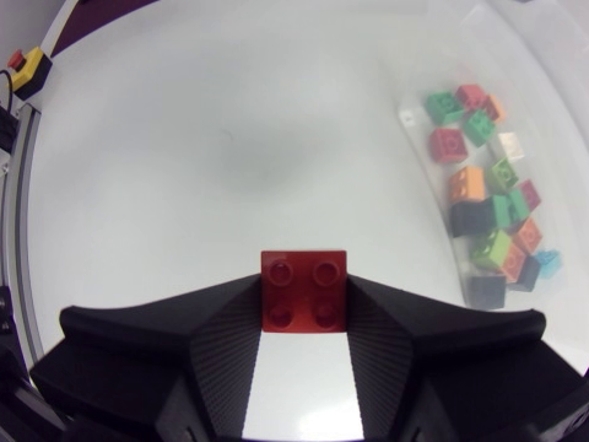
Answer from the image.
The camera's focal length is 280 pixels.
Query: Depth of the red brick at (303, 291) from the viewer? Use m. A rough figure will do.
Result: 0.09 meters
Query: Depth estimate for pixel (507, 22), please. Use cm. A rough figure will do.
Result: 33 centimeters
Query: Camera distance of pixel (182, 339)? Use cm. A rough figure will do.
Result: 4 centimeters
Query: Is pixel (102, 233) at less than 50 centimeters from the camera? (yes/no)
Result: Yes
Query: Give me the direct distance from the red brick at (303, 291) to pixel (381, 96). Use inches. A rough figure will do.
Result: 10 inches
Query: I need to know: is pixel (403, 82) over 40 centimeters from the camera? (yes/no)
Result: No
